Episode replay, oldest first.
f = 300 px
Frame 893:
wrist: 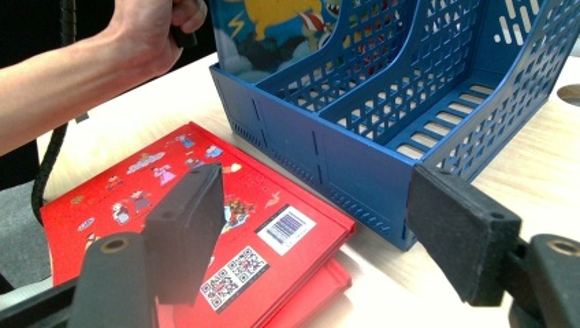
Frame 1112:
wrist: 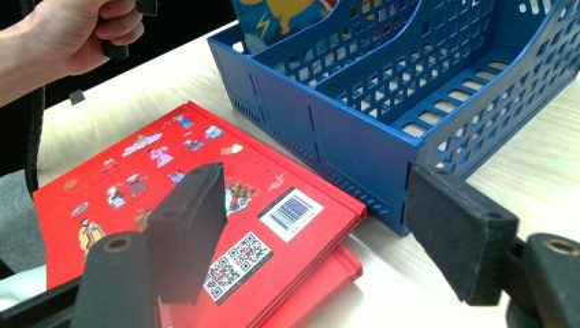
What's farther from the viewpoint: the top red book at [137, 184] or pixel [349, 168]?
top red book at [137, 184]
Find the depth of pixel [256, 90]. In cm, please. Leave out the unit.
27.6
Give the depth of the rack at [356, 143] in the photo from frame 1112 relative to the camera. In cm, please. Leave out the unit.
19.4
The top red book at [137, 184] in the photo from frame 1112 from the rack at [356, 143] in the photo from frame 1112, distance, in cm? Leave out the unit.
18.4
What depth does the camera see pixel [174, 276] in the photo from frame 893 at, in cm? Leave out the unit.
7.1
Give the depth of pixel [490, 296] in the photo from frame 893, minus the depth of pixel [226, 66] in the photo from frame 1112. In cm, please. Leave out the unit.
-22.8
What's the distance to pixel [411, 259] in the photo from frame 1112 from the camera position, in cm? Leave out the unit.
19.8
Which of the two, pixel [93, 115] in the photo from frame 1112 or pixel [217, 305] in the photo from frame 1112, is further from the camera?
pixel [93, 115] in the photo from frame 1112
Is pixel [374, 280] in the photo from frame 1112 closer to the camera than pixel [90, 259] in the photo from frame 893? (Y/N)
N
